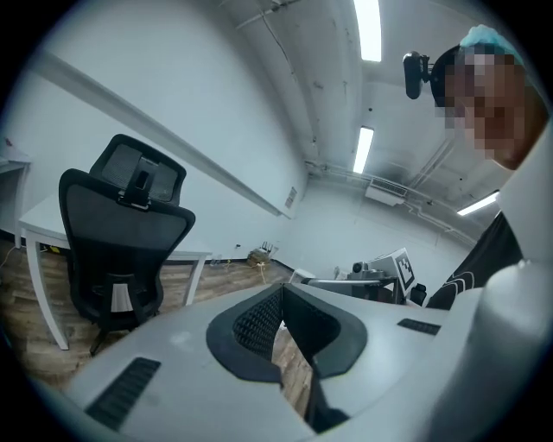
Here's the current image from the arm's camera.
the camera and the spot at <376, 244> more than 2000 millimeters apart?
yes

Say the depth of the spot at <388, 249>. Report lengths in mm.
2678 millimeters

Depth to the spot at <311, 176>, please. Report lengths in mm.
3799 millimeters

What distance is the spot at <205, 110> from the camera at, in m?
0.984 meters

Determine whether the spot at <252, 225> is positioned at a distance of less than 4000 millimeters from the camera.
yes

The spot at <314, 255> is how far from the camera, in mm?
3317 millimeters

